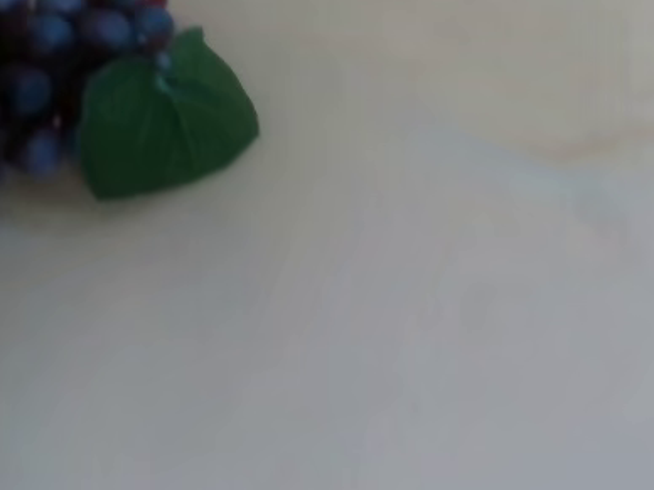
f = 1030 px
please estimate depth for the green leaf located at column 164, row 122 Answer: around 36.2 cm
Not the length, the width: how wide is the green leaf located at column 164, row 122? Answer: around 6.4 cm
